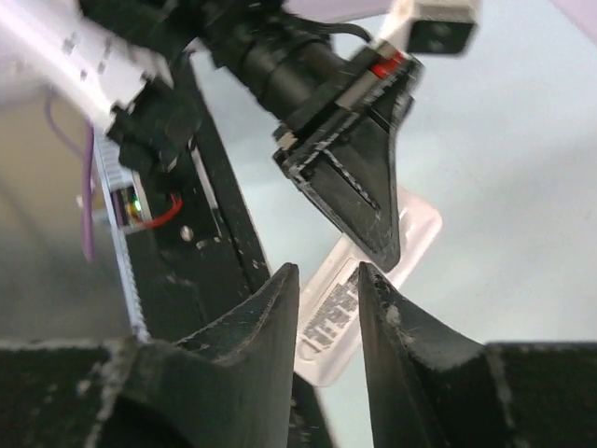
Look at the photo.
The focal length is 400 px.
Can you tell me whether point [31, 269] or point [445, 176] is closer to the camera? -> point [31, 269]
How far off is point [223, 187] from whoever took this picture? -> 54.3 centimetres
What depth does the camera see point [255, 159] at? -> 56.6 centimetres
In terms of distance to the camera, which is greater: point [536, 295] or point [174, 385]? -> point [536, 295]
